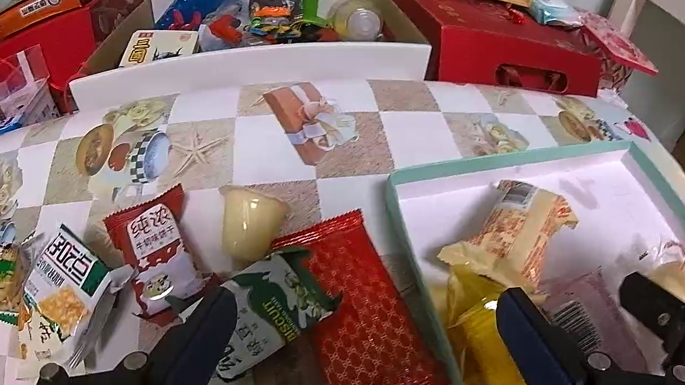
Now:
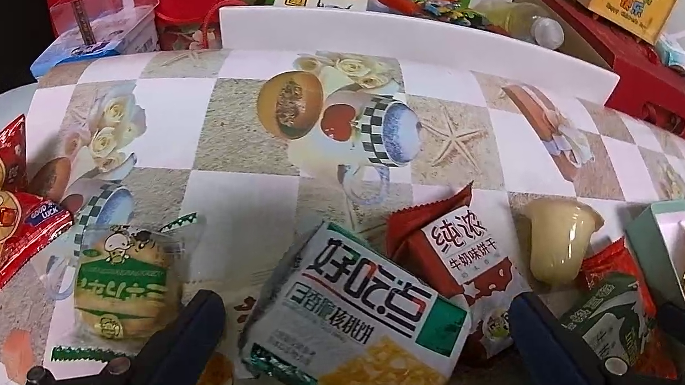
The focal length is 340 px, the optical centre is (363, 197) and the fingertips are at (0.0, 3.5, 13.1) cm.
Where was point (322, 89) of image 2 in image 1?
[113, 134]
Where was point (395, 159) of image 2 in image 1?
[149, 177]
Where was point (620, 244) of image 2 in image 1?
[344, 217]
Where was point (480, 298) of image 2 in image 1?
[148, 268]
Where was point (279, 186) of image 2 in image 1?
[81, 208]
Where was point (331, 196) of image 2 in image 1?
[106, 210]
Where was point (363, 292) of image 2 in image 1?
[64, 260]
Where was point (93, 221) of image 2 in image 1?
out of view
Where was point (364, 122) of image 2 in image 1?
[134, 154]
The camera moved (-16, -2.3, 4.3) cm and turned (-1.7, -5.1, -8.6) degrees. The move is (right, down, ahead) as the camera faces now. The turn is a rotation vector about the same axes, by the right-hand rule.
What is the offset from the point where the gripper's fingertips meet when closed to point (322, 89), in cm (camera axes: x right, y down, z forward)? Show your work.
Match in image 1: (113, 134)
Lens distortion: too large to triangulate
Estimated depth ≈ 20.6 cm
Right of the camera ≈ -2.6 cm
Down from the camera ≈ -6.9 cm
Offset = (right, down, depth) - fingertips = (-2.6, -6.9, 20.6) - (0.0, 3.5, 13.1) = (-2.6, -10.4, 7.5) cm
Would the fingertips close on that exact spot? no
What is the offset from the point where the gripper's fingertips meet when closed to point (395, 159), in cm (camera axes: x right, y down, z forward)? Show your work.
Match in image 1: (149, 177)
Lens distortion: too large to triangulate
Estimated depth ≈ 19.4 cm
Right of the camera = (x - centre x) · depth / focal length = (395 - 363) · 19.4 / 340 = 1.8 cm
Down from the camera = (y - centre y) · depth / focal length = (159 - 197) · 19.4 / 340 = -2.2 cm
Offset = (right, down, depth) - fingertips = (1.8, -2.2, 19.4) - (0.0, 3.5, 13.1) = (1.8, -5.7, 6.3) cm
Would the fingertips close on that exact spot? no
